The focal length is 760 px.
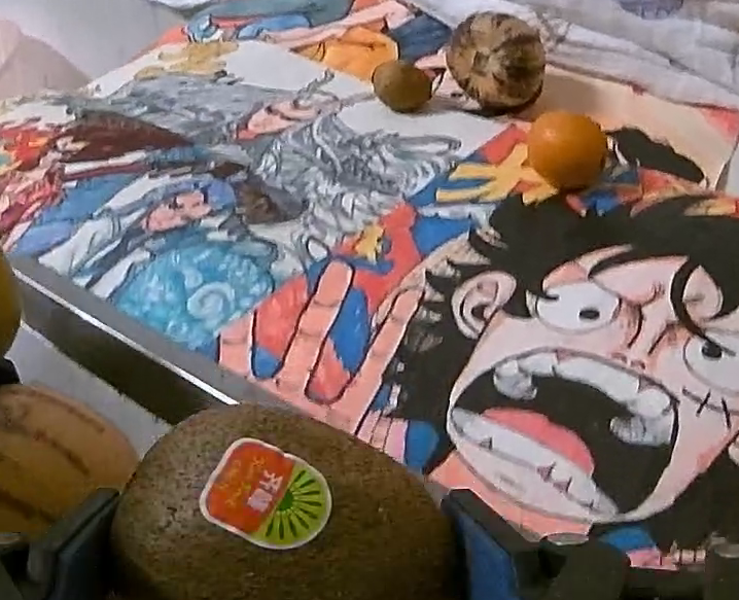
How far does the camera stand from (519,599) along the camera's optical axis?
0.095m

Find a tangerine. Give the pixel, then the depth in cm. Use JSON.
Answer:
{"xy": [567, 148], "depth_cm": 31.4}

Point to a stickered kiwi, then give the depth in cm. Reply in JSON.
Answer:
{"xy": [282, 558], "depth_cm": 11.0}

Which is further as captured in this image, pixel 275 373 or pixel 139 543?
pixel 275 373

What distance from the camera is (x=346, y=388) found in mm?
245

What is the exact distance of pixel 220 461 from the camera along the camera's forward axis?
11.8cm

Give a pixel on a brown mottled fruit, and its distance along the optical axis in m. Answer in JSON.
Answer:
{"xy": [495, 59], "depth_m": 0.369}

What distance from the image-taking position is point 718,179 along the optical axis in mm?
329

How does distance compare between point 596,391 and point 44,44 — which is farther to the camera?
point 44,44

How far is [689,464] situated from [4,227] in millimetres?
303

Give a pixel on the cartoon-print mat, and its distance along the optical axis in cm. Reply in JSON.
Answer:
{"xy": [637, 331], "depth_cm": 24.9}

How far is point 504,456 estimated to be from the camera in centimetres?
21.7

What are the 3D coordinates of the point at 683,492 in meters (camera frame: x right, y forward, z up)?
(0.089, 0.200, -0.053)

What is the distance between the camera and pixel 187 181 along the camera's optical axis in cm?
33.8

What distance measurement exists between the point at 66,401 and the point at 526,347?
0.146 metres

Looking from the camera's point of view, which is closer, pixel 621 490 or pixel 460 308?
pixel 621 490

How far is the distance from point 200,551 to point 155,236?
0.725 feet

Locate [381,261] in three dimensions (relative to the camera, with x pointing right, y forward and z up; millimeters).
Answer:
(5, 295, 15)

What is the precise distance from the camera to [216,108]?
0.415m

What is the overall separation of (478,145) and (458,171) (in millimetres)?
31

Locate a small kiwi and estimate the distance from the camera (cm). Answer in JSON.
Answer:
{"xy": [402, 86], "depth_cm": 39.0}

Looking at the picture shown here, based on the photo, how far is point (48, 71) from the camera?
0.972 meters
